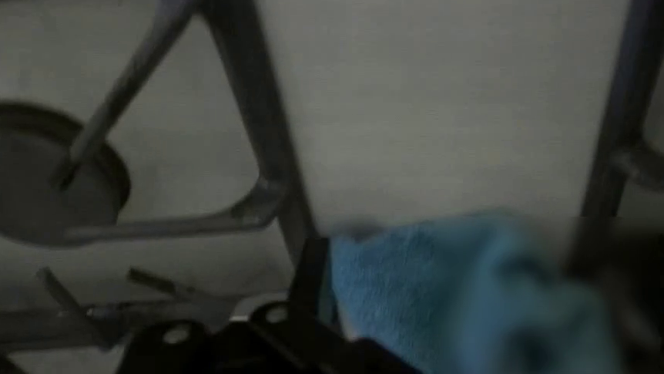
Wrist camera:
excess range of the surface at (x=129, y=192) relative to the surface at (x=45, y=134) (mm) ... 43
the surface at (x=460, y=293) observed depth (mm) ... 298
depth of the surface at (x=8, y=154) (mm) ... 275
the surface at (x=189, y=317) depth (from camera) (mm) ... 355
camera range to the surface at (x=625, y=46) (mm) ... 219
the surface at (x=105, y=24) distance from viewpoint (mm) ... 240
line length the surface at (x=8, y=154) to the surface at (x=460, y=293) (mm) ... 230
